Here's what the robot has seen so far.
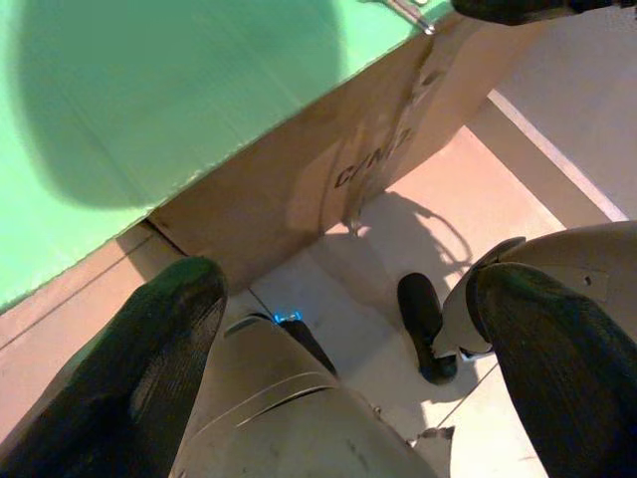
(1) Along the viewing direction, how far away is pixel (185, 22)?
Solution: 21.7 centimetres.
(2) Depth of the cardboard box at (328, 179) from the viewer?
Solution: Its depth is about 42.5 centimetres.
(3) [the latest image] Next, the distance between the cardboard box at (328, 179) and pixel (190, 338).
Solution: Straight line: 35.7 centimetres.
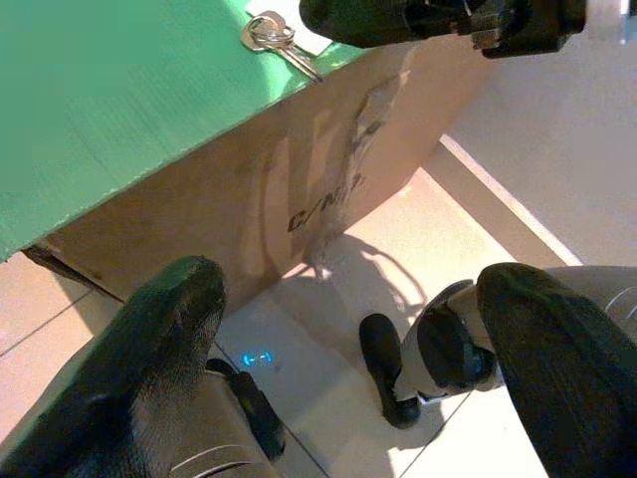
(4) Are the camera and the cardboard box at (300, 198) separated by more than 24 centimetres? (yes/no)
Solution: Yes.
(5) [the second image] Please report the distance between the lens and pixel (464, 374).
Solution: Roughly 34.2 centimetres from the viewpoint.
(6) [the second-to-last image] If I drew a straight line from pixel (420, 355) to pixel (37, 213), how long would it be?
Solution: Roughly 61.2 centimetres.
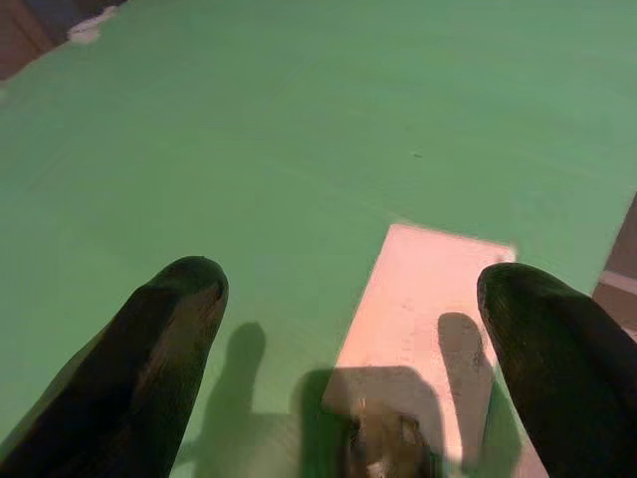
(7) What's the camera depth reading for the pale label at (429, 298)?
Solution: 16.3 centimetres from the camera.
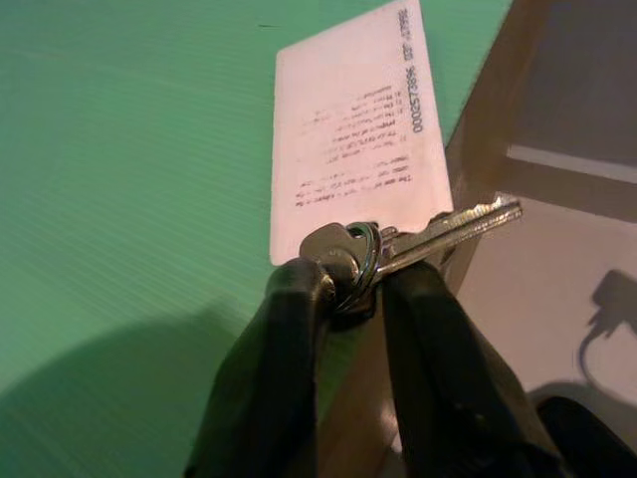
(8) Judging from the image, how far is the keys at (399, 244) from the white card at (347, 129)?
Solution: About 5.2 centimetres apart.
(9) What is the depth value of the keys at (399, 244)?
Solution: About 10.0 centimetres.
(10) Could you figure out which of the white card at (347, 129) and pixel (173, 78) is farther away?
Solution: That would be pixel (173, 78).
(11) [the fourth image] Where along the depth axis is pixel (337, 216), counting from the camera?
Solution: Close to 12.1 centimetres.
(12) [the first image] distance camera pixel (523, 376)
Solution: About 8.4 centimetres from the camera.
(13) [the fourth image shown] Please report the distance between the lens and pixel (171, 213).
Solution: That's 15.5 centimetres.
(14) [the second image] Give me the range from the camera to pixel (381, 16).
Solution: The camera is 13.8 centimetres from pixel (381, 16).
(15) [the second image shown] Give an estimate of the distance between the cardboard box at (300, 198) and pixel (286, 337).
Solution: Around 33.5 centimetres, point to point.
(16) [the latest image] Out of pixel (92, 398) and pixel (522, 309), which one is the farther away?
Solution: Pixel (522, 309) sits farther back.
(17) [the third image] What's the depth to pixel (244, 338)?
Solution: Depth: 18.2 centimetres.
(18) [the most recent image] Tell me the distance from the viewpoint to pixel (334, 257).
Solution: Somewhere near 10.4 centimetres.
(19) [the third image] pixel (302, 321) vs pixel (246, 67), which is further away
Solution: Pixel (246, 67), I'd say.
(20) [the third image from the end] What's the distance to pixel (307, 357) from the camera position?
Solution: Approximately 67.5 centimetres.
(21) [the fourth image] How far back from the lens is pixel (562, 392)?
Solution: Looks like 52.1 centimetres.
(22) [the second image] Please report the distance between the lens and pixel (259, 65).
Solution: It's about 23.4 centimetres away.
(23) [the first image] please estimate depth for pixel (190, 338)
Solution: About 7.9 centimetres.
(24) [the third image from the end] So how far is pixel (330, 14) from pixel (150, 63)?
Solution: Around 12.6 centimetres.
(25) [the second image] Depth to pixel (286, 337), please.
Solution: I'd estimate 68.0 centimetres.
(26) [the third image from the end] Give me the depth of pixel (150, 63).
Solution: The camera is 22.6 centimetres from pixel (150, 63).
